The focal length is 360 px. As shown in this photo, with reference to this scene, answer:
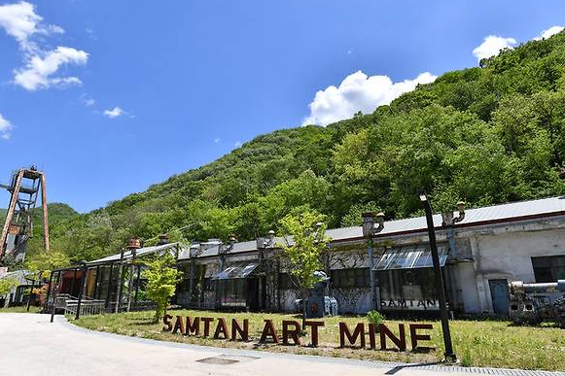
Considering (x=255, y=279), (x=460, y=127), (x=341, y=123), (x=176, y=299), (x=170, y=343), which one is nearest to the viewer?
(x=170, y=343)

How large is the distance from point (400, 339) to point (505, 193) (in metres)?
25.9

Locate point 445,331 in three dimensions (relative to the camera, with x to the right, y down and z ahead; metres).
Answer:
(4.23, 3.72, 9.04)

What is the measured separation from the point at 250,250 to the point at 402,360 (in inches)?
787

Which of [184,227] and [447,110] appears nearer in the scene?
[447,110]

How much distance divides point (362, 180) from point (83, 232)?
46.6 meters

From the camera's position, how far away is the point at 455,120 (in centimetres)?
4161

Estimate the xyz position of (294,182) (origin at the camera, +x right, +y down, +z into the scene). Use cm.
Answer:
(182, -88, 5400)

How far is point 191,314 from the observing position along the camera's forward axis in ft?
80.6

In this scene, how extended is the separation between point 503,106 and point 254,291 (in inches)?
1307

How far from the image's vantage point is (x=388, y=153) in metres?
44.2

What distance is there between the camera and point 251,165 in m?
78.0

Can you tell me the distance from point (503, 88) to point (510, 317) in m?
40.8

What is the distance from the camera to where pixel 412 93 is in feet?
216

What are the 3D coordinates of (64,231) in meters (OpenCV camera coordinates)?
(-45.19, 9.10, 75.58)

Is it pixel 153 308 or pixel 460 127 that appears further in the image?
pixel 460 127

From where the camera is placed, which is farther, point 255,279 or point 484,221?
point 255,279

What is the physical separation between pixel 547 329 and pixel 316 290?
38.6 feet

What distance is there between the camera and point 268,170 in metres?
67.3

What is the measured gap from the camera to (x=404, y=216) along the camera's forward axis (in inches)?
1452

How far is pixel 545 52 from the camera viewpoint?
4801cm

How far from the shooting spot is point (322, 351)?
35.2 feet

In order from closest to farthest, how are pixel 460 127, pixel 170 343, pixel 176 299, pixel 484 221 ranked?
pixel 170 343, pixel 484 221, pixel 176 299, pixel 460 127
